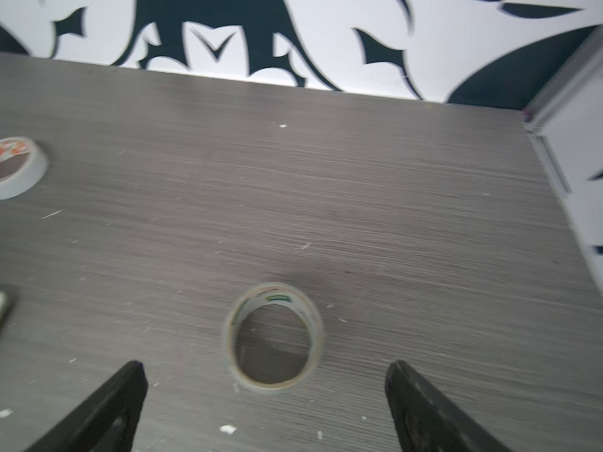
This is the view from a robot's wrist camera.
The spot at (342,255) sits 318 millimeters from the camera.
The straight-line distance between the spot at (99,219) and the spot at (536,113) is 718 millimeters.
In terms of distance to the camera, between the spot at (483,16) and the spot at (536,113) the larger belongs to the spot at (536,113).
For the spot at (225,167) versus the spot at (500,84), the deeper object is the spot at (500,84).
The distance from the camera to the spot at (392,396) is 95 millimeters.
